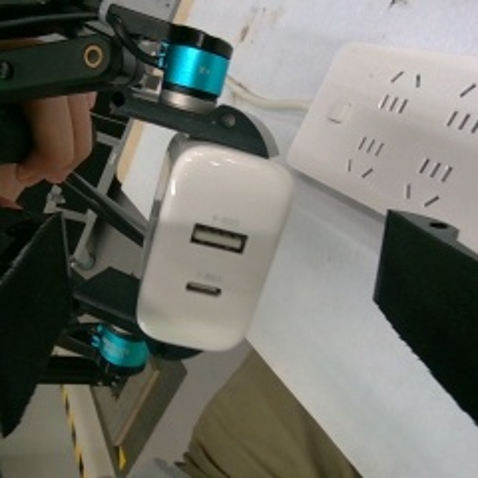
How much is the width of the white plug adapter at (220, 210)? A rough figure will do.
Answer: 3 centimetres
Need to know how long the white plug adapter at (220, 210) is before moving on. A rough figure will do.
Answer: 5 centimetres
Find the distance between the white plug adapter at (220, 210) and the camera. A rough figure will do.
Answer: 9 centimetres
